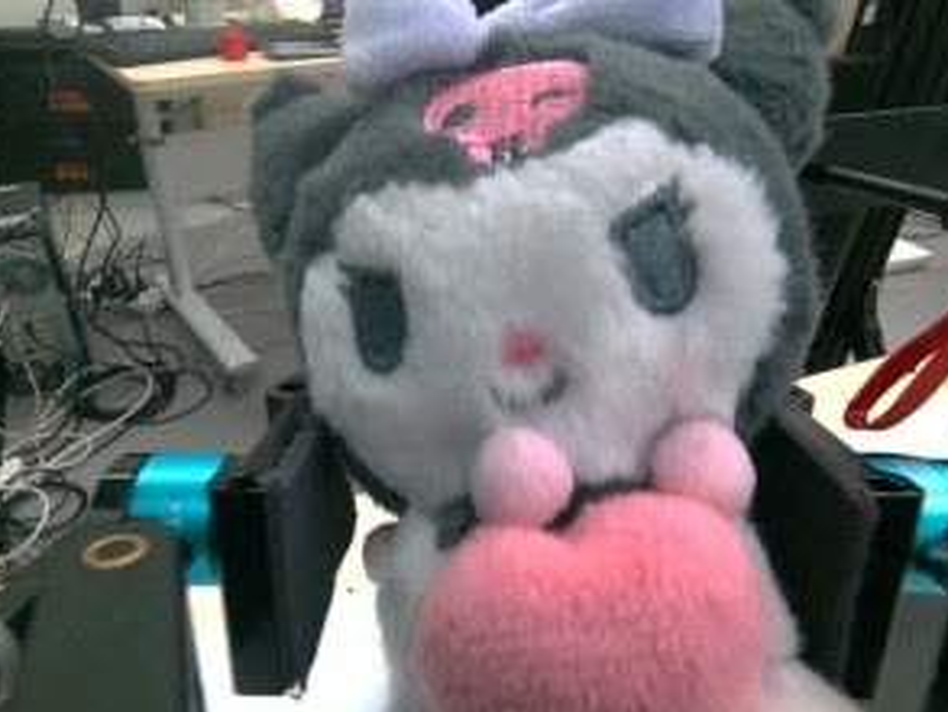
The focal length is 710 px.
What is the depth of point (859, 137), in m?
0.177
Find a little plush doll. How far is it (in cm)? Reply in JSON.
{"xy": [525, 205], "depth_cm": 7.8}
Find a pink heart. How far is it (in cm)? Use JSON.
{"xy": [593, 623], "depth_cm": 6.3}
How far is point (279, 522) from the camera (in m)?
0.078
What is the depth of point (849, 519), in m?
0.074
